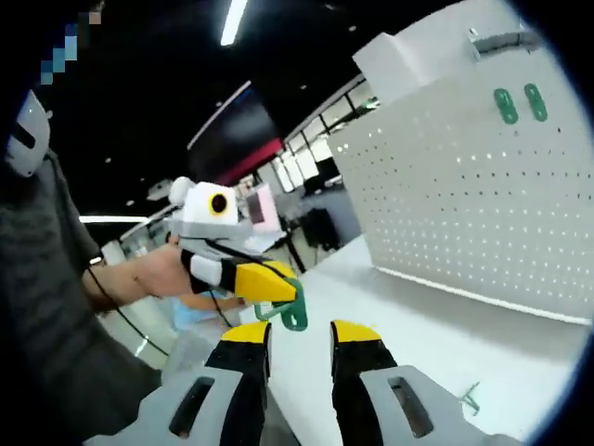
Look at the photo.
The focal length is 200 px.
1. In the actual world, the green hook at pixel <290, 314> is how far from the spot at pixel <160, 261>? In centimetres, please. Just the number.
17.7
2. Camera-to-green hook at pixel <290, 314> range? In centimetres, please. Just the number.
14.2
3. how far is the spot at pixel <150, 223> from the spot at pixel <383, 296> in real life
In centimetres, please. Just the number.
558.4
4. Give me the direct distance from the spot at pixel <406, 89> to the spot at pixel <329, 366>. In centimetres, please. Just the number.
283.1
